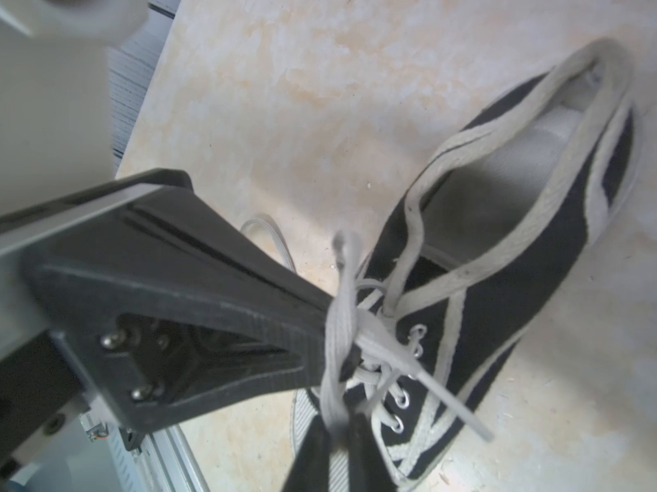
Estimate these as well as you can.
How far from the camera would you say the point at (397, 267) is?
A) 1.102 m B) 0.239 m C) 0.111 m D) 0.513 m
C)

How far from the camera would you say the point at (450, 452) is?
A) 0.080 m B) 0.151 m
B)

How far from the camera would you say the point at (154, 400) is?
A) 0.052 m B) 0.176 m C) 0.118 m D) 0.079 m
D)

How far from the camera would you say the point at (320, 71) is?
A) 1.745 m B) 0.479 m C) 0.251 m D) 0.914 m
C)

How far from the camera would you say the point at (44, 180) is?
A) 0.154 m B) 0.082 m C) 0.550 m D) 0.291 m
B)

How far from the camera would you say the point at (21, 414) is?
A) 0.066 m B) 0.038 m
A)

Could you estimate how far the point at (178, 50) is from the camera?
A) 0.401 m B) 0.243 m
A)

